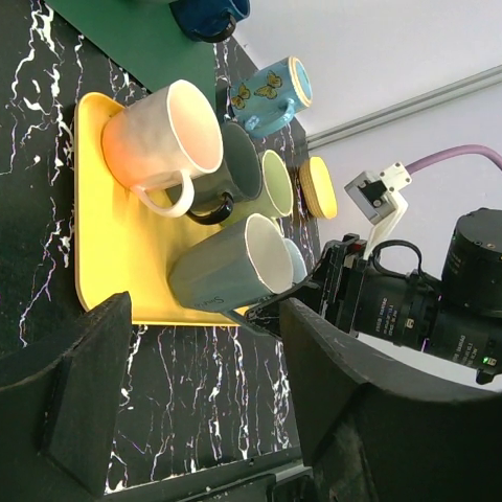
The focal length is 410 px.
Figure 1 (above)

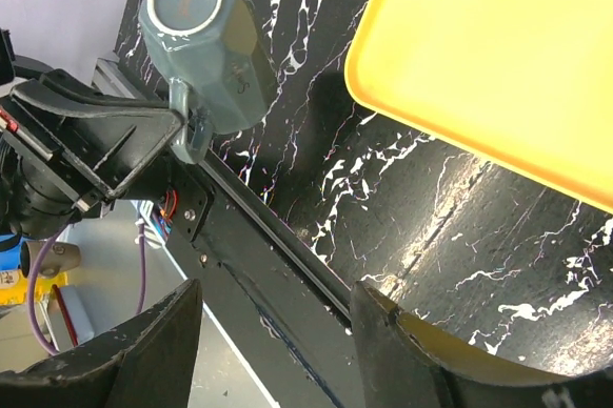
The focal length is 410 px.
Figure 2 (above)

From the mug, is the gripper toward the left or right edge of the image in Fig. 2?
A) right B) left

A

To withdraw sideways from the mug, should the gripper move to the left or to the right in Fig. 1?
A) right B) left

A

